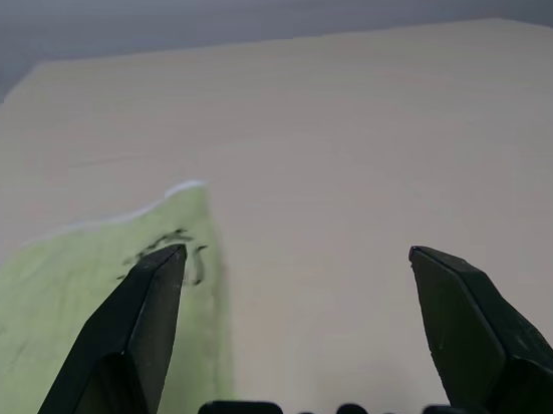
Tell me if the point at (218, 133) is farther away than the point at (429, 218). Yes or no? yes
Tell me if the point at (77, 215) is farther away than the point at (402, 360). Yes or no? yes
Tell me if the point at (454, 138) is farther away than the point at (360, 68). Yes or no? no
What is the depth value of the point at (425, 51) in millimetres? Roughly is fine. 812
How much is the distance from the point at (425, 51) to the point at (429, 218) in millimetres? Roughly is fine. 617
